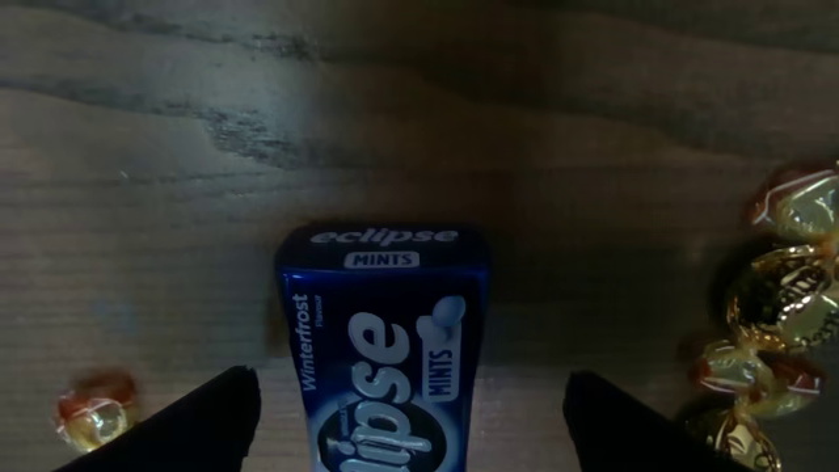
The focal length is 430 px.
You point straight at the blue mint packet at column 383, row 283 after moving 0.2 in to the left and 1.3 in up.
To bring the fingertips to the gold foil candy at column 784, row 290, the gripper must move 2.9 in to the right, 0.9 in up and 0.0 in back.
